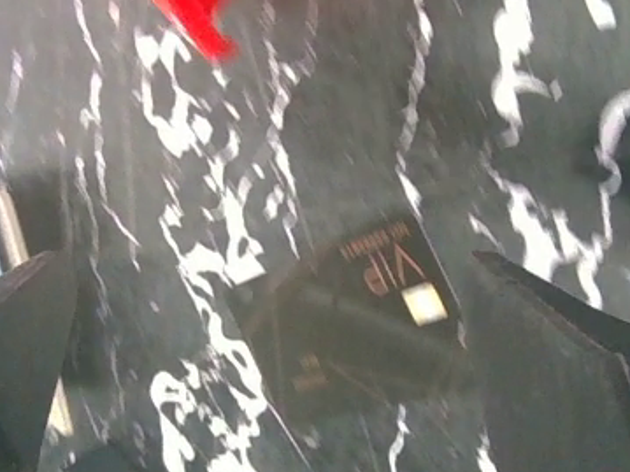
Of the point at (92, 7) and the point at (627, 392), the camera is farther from the point at (92, 7).
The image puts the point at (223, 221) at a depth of 256 millimeters.
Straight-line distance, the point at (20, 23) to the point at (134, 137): 74 millimeters.
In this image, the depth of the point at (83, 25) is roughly 268 millimeters.
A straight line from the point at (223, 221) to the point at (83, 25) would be 90 millimeters long.
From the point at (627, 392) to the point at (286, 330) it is 176 millimeters.
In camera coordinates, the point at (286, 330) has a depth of 253 millimeters.
